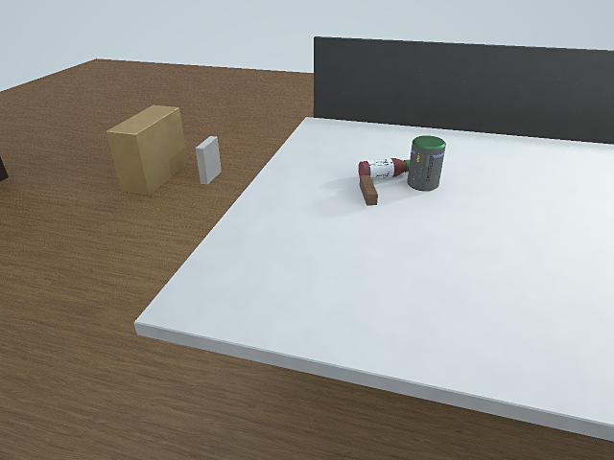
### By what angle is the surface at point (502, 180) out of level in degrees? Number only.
0

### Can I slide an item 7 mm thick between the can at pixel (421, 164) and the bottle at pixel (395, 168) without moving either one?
Yes.

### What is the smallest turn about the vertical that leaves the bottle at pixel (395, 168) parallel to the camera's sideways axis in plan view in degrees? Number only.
14

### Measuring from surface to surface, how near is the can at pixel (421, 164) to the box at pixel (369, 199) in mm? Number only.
91

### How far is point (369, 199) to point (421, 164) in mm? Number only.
147

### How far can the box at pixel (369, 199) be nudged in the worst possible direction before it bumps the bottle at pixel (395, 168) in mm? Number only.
9

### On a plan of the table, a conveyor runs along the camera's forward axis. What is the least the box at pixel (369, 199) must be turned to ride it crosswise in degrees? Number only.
86

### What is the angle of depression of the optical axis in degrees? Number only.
33

